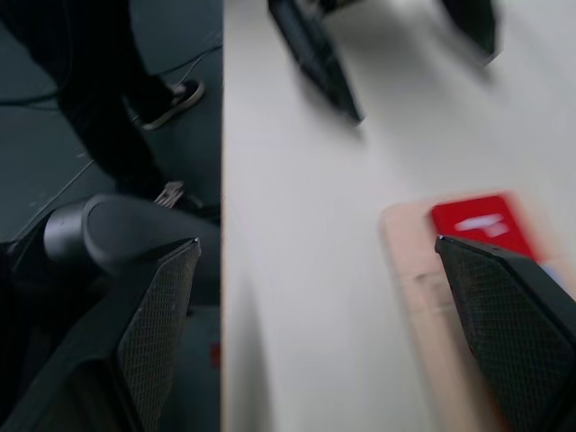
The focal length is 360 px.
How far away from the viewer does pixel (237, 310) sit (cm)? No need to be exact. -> Approximately 13 centimeters.
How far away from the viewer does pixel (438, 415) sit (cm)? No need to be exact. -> Approximately 11 centimeters.
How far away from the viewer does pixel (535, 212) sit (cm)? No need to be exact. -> Approximately 13 centimeters.
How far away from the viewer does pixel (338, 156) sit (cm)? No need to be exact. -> Approximately 16 centimeters.
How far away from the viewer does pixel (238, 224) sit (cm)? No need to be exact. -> Approximately 15 centimeters.
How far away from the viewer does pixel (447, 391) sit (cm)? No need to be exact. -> Approximately 11 centimeters.
